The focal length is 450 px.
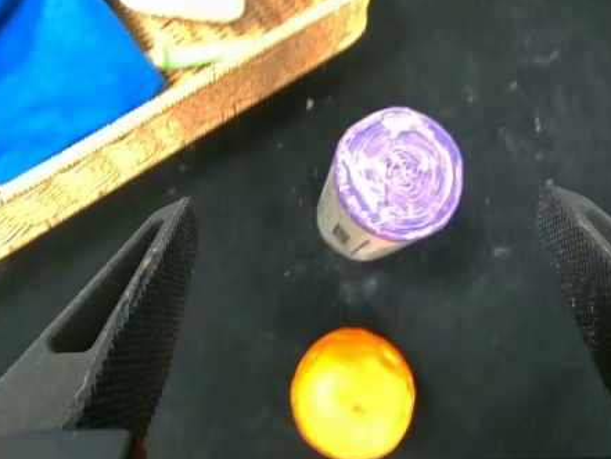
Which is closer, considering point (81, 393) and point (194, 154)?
point (81, 393)

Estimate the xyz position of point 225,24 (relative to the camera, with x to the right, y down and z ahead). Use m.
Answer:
(-0.057, -0.147, 0.321)

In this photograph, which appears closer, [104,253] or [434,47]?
[104,253]

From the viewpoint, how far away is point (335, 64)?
0.33 metres

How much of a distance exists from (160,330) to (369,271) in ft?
0.73

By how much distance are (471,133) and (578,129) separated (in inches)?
3.47

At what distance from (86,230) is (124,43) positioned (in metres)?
0.12

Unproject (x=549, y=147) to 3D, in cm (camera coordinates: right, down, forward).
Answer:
(18.7, -6.3, 33.1)

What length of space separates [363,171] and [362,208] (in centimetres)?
1.7

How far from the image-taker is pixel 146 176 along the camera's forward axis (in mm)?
310

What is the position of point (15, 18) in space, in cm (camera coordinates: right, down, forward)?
(-15.7, -11.5, 24.8)

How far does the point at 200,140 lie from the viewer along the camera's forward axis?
0.32 metres

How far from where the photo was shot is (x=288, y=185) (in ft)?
1.03

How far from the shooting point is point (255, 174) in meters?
0.31

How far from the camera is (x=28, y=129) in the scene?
0.851 feet

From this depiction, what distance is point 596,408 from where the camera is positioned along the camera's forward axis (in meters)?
0.30

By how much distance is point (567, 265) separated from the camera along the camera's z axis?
0.10 meters

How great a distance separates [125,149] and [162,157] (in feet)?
0.13

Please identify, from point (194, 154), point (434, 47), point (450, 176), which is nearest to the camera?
point (450, 176)

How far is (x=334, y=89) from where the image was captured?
32.8 centimetres

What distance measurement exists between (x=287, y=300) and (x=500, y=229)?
16.1 centimetres

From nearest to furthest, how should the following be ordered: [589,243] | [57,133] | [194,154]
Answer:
[589,243] < [57,133] < [194,154]
